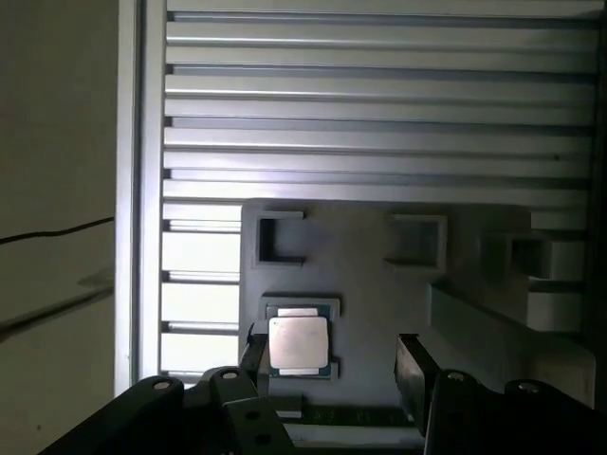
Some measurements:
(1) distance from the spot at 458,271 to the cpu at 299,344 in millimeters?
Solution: approx. 130 mm
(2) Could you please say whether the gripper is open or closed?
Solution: It is open.
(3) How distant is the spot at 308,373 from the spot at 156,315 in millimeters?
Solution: approx. 126 mm
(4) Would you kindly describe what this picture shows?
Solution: A black robotic gripper is positioned over a dark grey fixture with raised holders, one of which contains a silvery square chip, on a ridged metallic surface.
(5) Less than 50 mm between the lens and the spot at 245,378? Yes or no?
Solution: no
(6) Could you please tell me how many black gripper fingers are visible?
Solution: Two gripper fingers.
